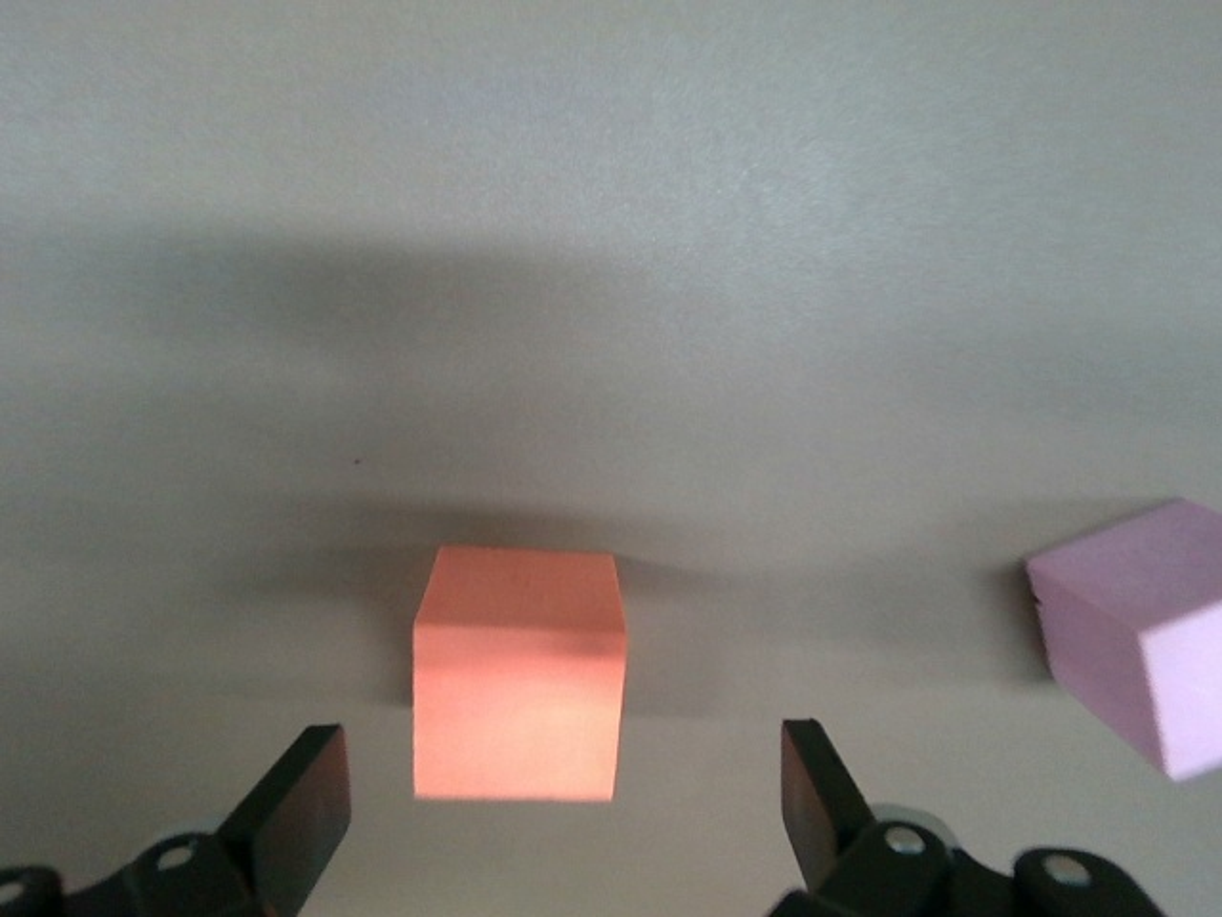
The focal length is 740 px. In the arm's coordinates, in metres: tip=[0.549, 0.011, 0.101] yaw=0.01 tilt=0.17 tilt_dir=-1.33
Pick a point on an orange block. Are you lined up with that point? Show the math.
Orange block: pixel (520, 654)
Where the gripper would land: (568, 598)
Gap right in the picture ≈ -0.014 m
Gap up in the picture ≈ -0.010 m
Picture right, in the arm's axes = (cos(yaw), sin(yaw)) = (cos(0.01), sin(0.01)) = (1.000, 0.010)
Picture up, in the arm's axes = (-sin(yaw), cos(yaw)) = (-0.010, 1.000)
Move = gap right × picture right + gap up × picture up = -0.014 × (1.000, 0.010) + (-0.010) × (-0.010, 1.000) = (-0.014, -0.010) m
Goal = tip + move = (0.549, 0.011) + (-0.014, -0.010) = (0.535, 0.001) m
Distance to move = √((-0.014)² + (-0.010)²) = 0.017 m
Lined up (within 0.02 m)? 0.017 < 0.02, so yes
